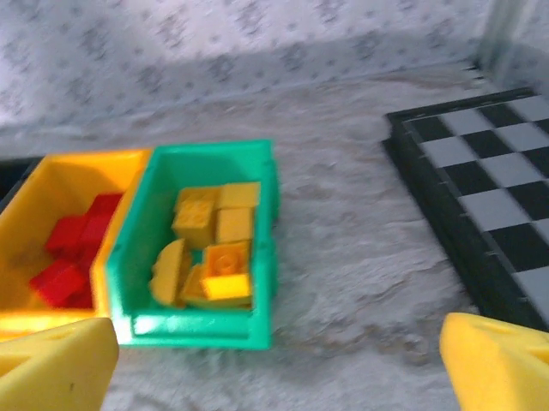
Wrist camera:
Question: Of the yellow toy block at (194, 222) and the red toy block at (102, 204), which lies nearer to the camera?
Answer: The yellow toy block, I think.

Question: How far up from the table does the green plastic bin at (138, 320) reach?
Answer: Its top is 80 mm up.

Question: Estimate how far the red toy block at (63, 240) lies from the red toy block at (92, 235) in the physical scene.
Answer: Estimated: 29 mm.

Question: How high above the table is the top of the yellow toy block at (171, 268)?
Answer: It reaches 37 mm.

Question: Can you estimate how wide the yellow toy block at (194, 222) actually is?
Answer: Somewhere near 38 mm.

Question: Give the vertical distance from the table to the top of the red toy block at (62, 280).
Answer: Its top is 59 mm up.

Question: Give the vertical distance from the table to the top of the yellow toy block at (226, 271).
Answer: Its top is 67 mm up.

